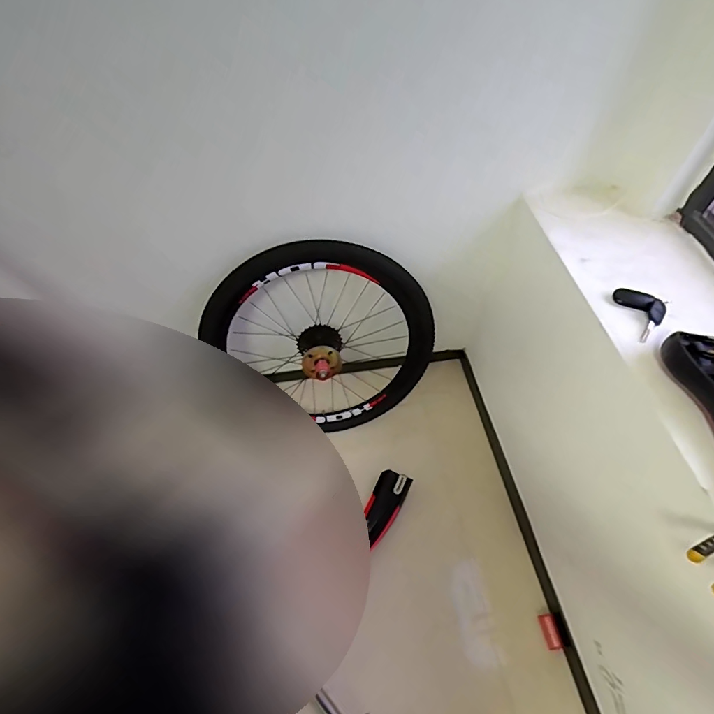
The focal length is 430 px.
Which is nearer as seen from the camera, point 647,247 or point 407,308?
point 647,247

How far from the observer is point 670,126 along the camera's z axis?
26.95 inches

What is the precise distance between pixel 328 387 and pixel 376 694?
64.9 cm

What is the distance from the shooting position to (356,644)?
862 millimetres

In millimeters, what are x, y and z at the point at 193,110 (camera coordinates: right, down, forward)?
(-110, -167, 291)

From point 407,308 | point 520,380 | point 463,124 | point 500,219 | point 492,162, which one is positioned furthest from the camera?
point 520,380

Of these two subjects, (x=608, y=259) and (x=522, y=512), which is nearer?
(x=608, y=259)

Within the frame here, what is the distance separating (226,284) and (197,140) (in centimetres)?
56.9

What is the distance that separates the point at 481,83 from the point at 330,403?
0.76 meters

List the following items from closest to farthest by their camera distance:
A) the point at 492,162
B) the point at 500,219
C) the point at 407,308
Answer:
the point at 492,162 < the point at 500,219 < the point at 407,308

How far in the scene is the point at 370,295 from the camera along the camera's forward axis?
93.1 cm

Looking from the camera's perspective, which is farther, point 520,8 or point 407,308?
point 407,308

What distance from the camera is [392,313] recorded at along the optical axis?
0.96 meters

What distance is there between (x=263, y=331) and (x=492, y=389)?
24.49 inches

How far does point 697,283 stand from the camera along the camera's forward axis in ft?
2.32

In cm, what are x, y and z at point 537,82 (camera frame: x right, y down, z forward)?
(28.5, -43.2, 67.9)

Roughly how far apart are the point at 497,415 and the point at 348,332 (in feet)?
1.54

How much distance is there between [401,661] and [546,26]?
3.692 ft

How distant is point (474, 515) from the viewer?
3.277ft

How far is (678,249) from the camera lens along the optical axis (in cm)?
74.8

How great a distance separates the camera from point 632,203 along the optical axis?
2.562 feet

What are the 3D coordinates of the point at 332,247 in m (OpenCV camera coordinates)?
(-0.045, -0.206, 0.810)

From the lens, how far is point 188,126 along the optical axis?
0.961 feet
